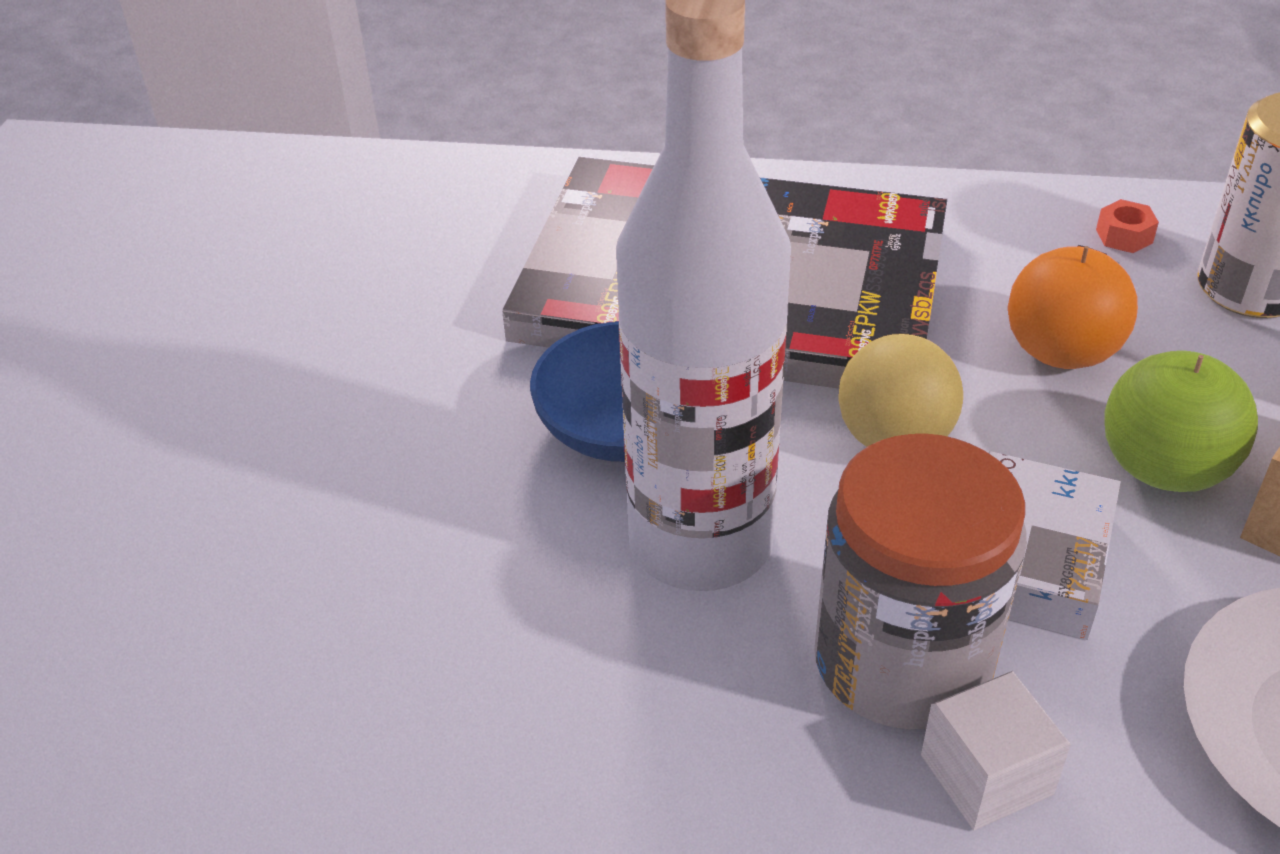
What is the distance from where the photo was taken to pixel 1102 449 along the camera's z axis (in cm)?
77.3

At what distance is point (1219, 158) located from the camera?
2660 millimetres

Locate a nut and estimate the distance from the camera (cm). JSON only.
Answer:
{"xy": [1127, 226], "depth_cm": 89.3}

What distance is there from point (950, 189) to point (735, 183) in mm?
434

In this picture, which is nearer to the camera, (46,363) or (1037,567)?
(1037,567)

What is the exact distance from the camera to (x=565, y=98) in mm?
2878

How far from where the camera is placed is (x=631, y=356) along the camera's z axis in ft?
2.042

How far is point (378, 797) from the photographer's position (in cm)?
62.5

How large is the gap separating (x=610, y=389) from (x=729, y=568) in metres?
0.159

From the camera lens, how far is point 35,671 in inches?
26.80

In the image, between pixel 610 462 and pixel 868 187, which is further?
pixel 868 187

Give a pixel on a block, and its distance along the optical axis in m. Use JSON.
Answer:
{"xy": [994, 749], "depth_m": 0.587}

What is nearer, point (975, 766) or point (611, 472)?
point (975, 766)

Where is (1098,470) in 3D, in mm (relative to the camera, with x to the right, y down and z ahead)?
(250, 24, 761)

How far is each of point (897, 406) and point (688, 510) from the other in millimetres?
136

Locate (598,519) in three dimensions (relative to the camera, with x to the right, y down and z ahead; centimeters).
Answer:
(-2.2, 4.9, 74.4)

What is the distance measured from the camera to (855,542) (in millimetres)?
583

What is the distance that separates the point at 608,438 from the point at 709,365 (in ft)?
0.622

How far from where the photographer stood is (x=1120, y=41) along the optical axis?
2992 mm
